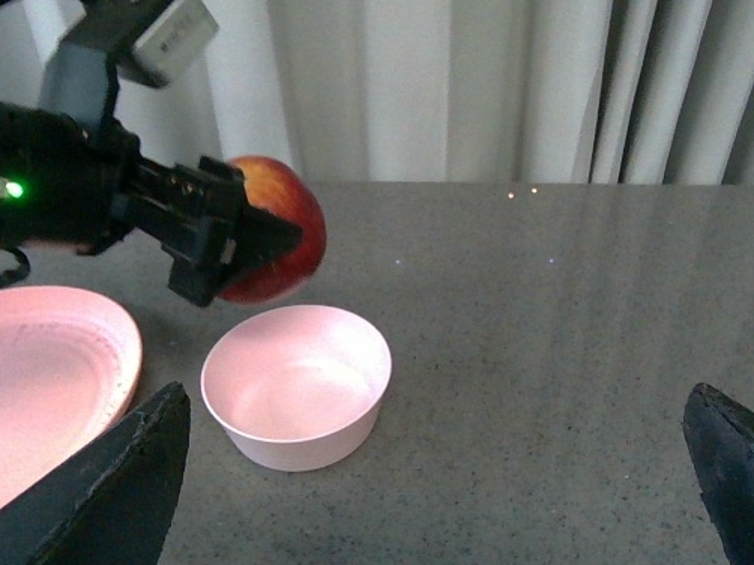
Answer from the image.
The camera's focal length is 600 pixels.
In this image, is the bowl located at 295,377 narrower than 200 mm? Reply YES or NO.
YES.
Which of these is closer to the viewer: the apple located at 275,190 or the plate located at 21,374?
The apple is closest.
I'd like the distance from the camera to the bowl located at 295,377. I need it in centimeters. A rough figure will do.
Roughly 43 cm from the viewpoint.
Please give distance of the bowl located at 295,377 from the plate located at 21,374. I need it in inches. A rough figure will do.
Estimated: 8 in.
